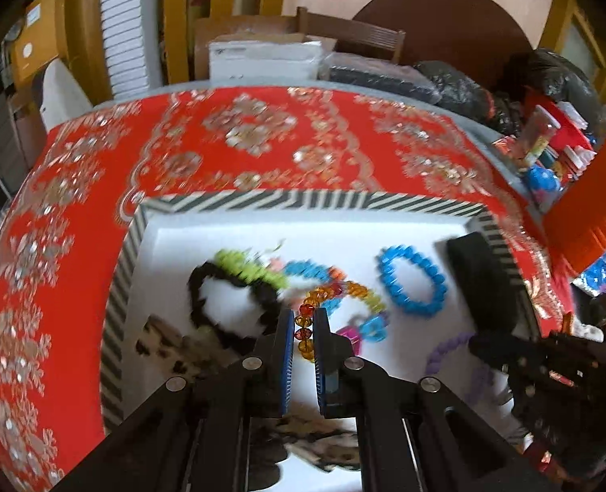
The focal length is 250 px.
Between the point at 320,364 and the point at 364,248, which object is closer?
the point at 320,364

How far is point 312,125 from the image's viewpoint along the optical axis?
0.312 m

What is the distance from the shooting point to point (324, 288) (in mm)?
171

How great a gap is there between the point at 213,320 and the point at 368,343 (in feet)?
0.347

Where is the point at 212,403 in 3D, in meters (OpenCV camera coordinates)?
(-0.026, 0.045, 0.057)

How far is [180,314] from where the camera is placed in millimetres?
150

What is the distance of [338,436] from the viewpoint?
8.7 centimetres

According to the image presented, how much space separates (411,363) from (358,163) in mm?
220

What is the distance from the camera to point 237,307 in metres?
0.159

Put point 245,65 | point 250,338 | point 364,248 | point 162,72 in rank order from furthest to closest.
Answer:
point 162,72 → point 245,65 → point 364,248 → point 250,338

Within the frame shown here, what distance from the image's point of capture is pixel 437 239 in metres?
0.220

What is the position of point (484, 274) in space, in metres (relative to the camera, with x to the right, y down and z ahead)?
(0.159, 0.024, 0.173)

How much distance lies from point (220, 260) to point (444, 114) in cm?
62.1

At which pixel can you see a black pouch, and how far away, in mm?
(484, 284), 169 mm

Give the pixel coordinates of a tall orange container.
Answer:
(588, 207)

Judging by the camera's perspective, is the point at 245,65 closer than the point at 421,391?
No

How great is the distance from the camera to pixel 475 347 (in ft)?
0.447

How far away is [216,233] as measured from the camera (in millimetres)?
188

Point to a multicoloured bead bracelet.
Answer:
(344,293)

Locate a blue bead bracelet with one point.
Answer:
(412, 282)

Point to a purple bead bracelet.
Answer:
(444, 350)

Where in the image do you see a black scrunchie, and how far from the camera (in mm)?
(228,299), 161 mm

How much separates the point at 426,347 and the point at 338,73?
56.3cm
